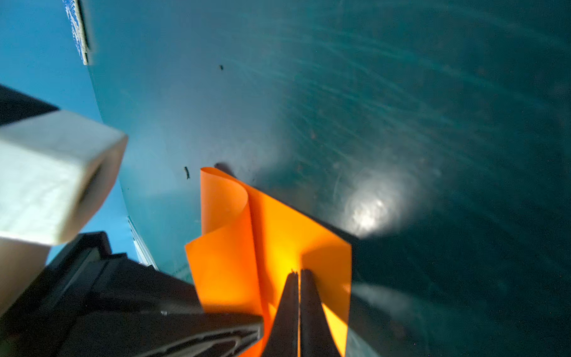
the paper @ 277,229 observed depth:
10 centimeters
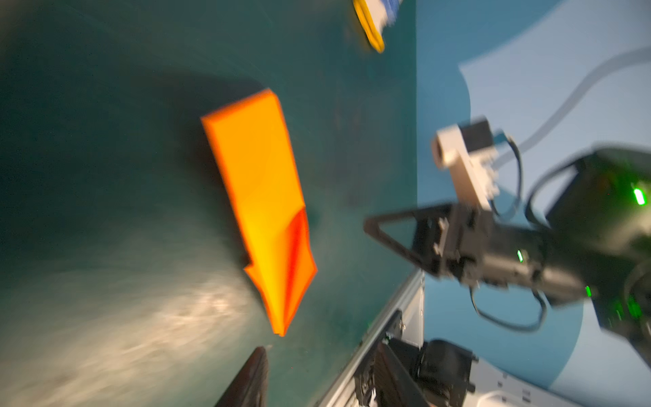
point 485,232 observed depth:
19 centimeters
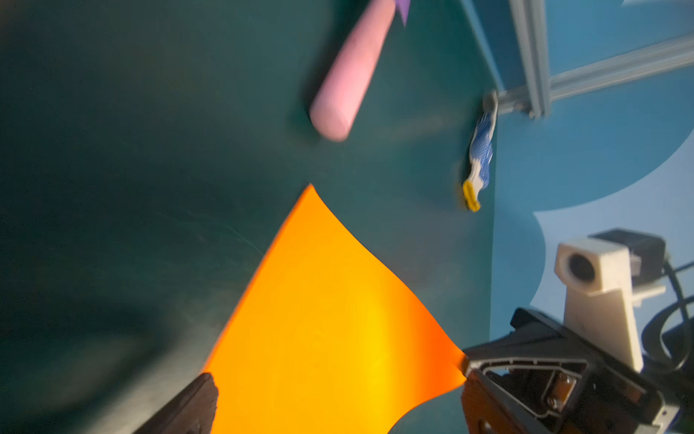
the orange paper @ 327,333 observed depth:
17 centimeters
